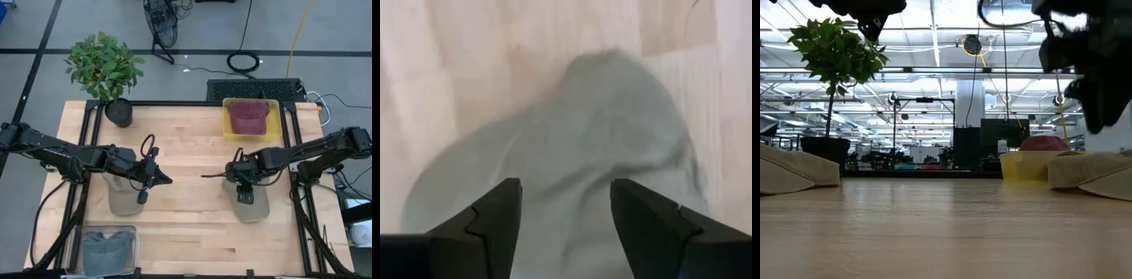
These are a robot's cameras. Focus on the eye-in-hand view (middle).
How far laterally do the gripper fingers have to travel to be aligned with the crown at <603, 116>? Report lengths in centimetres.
3.2 cm right

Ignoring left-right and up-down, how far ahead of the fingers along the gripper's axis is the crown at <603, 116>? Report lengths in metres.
0.072 m

